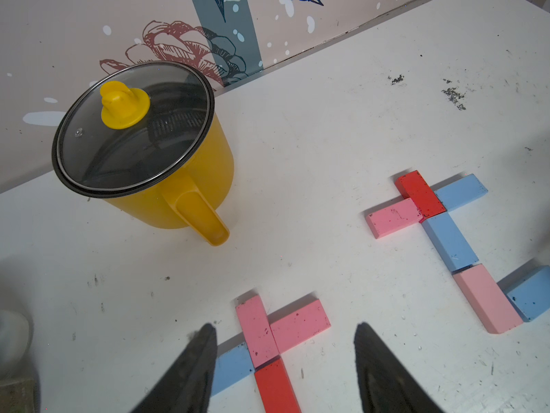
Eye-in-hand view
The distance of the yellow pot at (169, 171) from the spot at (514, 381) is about 37.9 cm.
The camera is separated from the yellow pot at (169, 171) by 21.5 cm.
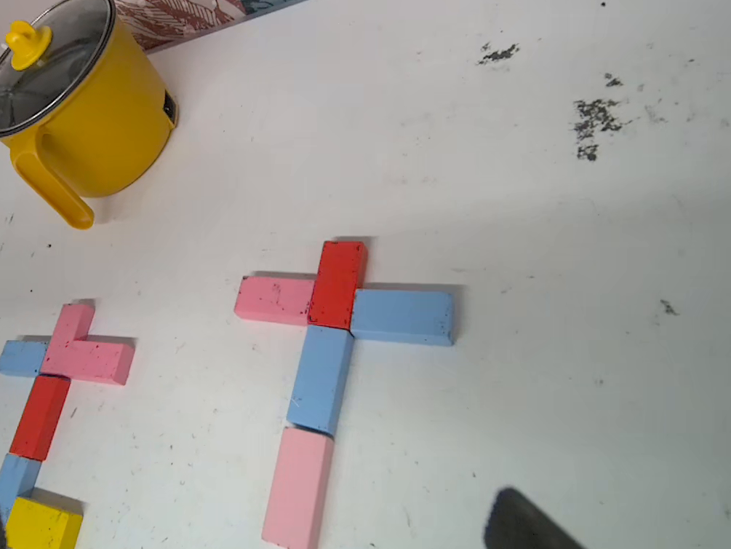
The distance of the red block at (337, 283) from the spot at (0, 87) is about 37.4 cm.
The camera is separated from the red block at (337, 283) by 34.4 cm.
